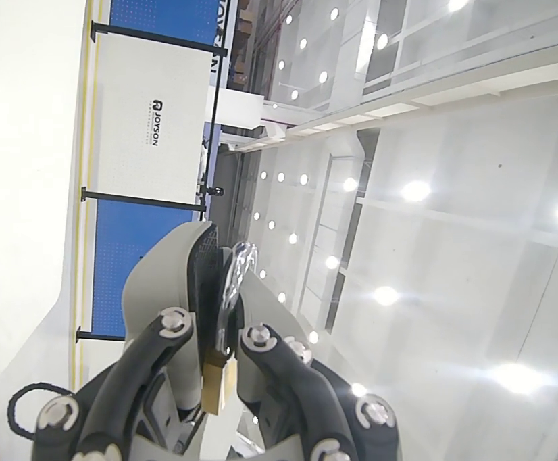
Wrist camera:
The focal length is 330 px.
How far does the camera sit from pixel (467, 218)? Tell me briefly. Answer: Maybe 6.45 m.
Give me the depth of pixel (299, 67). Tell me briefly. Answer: Looks like 10.51 m.
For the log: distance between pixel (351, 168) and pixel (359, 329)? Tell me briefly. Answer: It's about 4.25 m.
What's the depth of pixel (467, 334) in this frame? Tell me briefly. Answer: Maybe 6.21 m.
